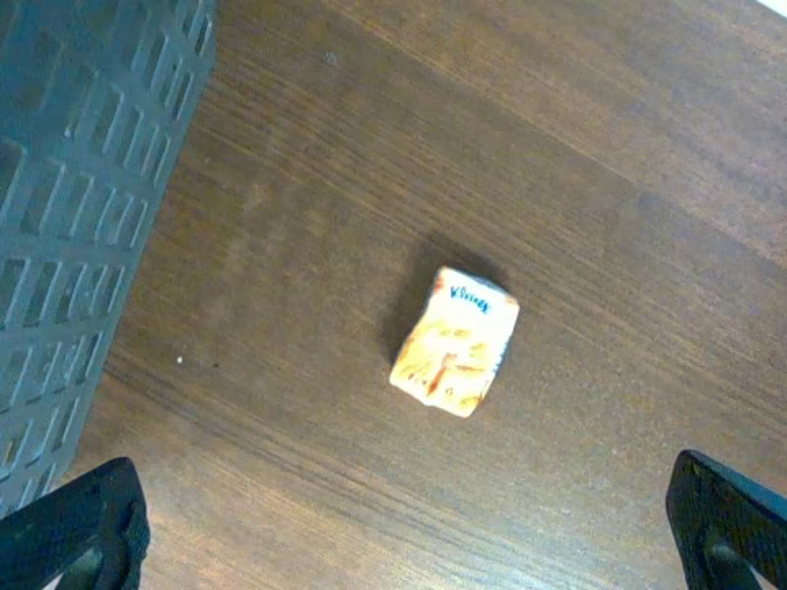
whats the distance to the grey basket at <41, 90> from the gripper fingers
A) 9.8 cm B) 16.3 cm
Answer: B)
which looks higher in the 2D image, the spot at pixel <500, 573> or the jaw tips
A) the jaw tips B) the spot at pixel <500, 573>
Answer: A)
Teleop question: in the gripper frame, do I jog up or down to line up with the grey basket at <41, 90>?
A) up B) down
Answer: A)
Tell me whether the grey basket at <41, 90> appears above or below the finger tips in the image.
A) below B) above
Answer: B)
